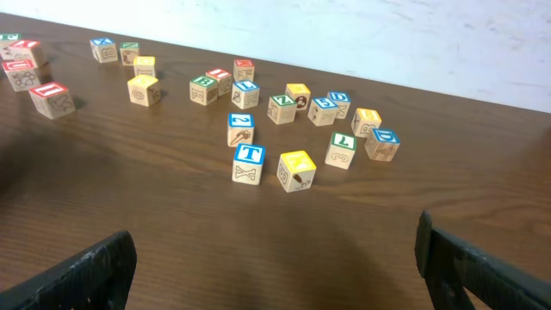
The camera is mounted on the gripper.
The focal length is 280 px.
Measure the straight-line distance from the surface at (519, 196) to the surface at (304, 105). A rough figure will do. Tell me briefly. Best guess: 300mm.
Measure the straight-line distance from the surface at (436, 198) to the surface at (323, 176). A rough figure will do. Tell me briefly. Best guess: 133mm.
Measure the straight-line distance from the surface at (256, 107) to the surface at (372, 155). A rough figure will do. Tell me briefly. Best guess: 181mm.
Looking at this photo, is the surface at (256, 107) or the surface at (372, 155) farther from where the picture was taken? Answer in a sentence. It would be the surface at (256, 107).
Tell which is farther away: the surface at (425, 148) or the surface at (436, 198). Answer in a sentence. That would be the surface at (425, 148).
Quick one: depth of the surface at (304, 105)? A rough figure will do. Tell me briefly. About 425mm.
